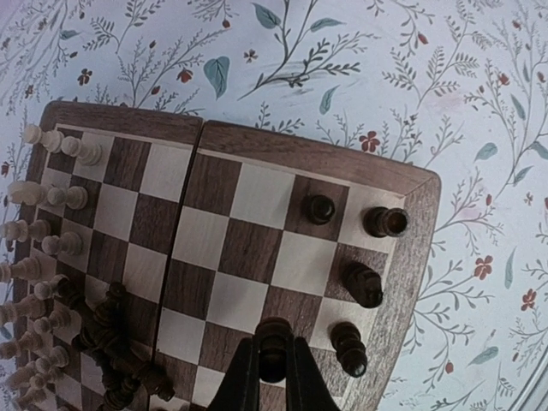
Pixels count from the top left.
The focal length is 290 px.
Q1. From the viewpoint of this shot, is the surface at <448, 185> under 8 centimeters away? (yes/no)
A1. No

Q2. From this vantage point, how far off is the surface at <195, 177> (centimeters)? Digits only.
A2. 16.0

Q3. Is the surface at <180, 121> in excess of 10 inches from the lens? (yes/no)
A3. No

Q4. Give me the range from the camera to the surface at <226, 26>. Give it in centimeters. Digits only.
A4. 19.4

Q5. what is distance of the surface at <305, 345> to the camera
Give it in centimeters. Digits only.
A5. 8.3

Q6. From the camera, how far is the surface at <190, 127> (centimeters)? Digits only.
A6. 16.2

